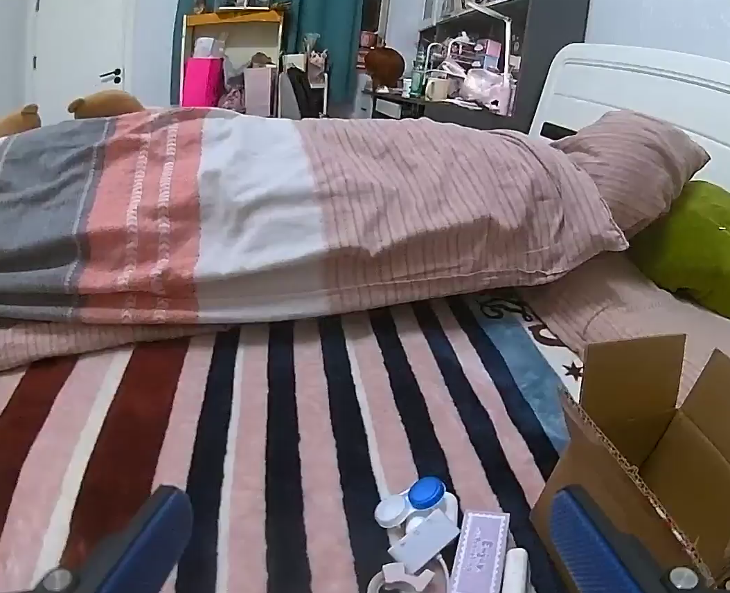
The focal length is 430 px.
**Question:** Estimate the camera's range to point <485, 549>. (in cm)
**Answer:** 26.7 cm

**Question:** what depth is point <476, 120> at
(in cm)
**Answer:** 139.5 cm

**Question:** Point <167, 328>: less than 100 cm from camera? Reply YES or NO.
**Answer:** YES

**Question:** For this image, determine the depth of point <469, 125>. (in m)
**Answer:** 1.402 m

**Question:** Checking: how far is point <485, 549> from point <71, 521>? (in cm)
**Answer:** 34.4 cm

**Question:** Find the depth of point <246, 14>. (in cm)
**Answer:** 213.2 cm

